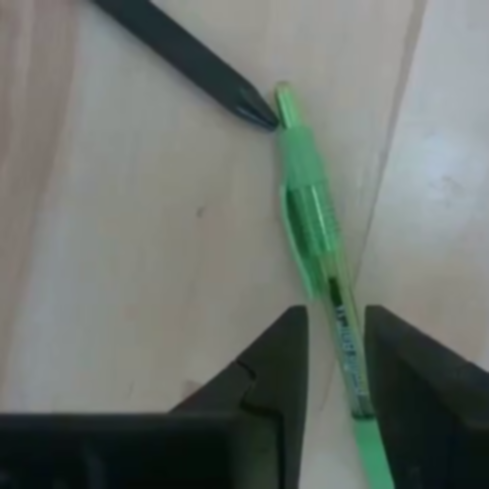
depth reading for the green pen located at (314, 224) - 5 inches
